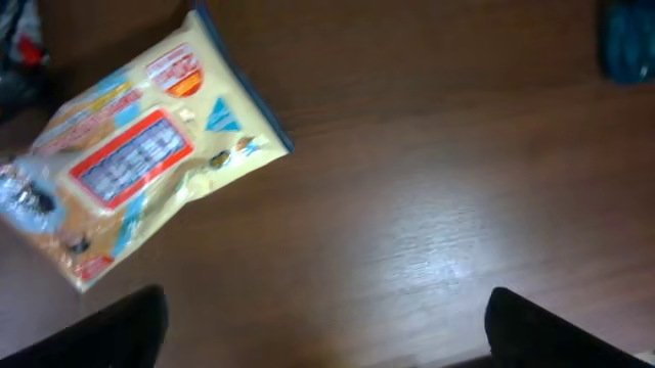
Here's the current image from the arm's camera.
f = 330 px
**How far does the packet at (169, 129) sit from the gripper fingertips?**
23.0 cm

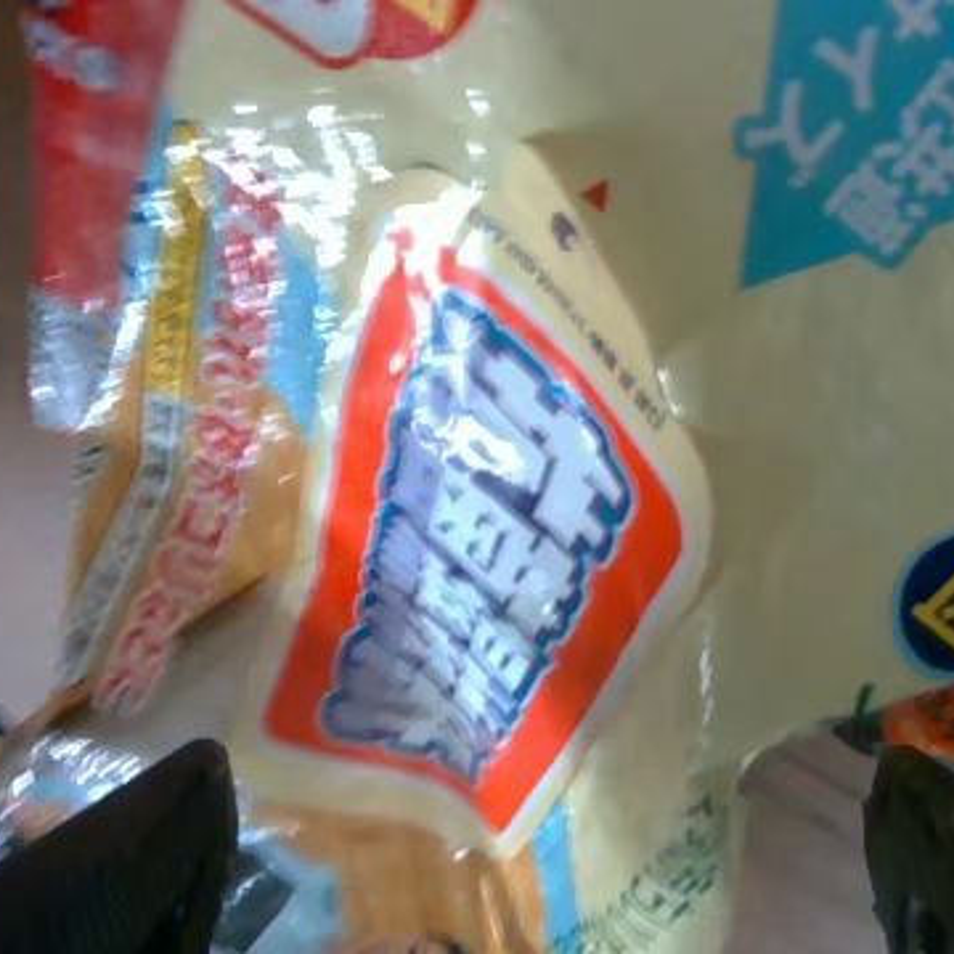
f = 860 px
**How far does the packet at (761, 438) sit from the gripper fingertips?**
5.2 cm

